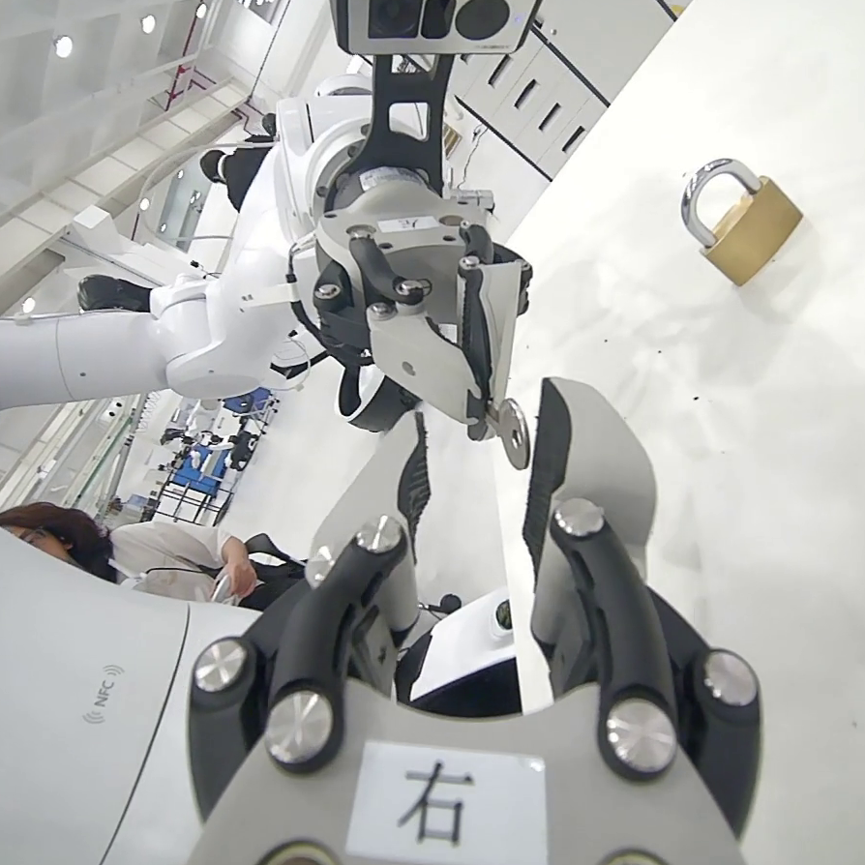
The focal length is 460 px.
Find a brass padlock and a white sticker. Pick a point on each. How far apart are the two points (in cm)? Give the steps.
Brass padlock: pixel (753, 230), depth: about 22.3 cm
White sticker: pixel (427, 805), depth: about 4.9 cm
Gap across the image: about 20.3 cm
Depth gap = 22.3 - 4.9 = 17.4 cm
Distance = sqrt(gap across the image^2 + depth gap^2) = sqrt(20.3^2 + 17.4^2) = 26.7 cm
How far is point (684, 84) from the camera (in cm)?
36.0
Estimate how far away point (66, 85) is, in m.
3.774
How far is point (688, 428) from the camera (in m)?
0.234
